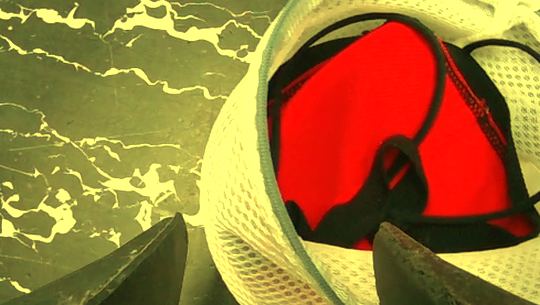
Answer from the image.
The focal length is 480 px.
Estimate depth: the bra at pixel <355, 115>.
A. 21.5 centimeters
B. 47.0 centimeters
A. 21.5 centimeters
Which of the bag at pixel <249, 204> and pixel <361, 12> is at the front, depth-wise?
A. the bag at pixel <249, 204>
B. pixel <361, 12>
A. the bag at pixel <249, 204>
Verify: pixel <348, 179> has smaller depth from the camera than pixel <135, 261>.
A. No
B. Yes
A. No
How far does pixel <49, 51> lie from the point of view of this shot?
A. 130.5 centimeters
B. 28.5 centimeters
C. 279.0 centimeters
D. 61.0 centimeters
B. 28.5 centimeters
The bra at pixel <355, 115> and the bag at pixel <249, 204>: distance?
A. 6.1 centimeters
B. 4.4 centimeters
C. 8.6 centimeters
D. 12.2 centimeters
C. 8.6 centimeters
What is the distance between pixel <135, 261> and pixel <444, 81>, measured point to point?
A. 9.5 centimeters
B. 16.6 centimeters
B. 16.6 centimeters
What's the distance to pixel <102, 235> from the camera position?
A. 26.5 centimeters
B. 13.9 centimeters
A. 26.5 centimeters
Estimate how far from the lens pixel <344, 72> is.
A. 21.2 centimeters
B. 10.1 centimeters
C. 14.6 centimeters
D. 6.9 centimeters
A. 21.2 centimeters
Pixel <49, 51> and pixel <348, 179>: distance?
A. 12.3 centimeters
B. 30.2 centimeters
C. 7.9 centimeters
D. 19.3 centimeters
D. 19.3 centimeters
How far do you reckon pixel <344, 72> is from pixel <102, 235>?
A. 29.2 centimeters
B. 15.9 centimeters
B. 15.9 centimeters
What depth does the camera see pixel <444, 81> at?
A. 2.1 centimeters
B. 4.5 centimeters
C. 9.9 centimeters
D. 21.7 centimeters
D. 21.7 centimeters
